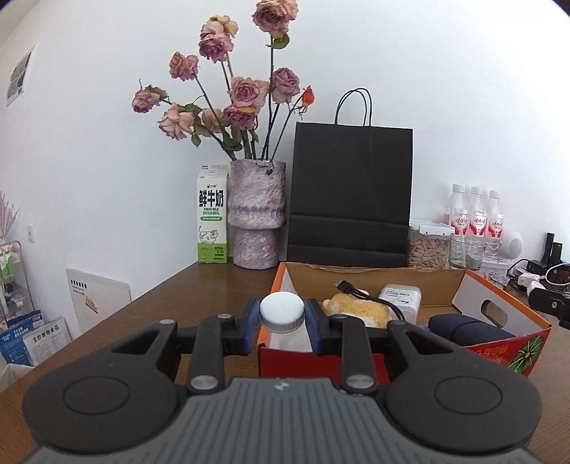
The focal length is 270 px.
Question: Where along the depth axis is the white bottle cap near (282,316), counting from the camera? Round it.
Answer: I'd say 13 cm.

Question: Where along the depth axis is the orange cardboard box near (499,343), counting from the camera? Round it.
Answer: I'd say 17 cm.

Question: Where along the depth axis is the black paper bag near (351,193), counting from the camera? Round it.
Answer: I'd say 53 cm.

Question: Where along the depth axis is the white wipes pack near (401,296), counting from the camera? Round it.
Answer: I'd say 35 cm.

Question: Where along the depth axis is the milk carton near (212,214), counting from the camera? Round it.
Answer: I'd say 61 cm.

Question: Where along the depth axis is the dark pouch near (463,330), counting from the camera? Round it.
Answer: I'd say 25 cm.

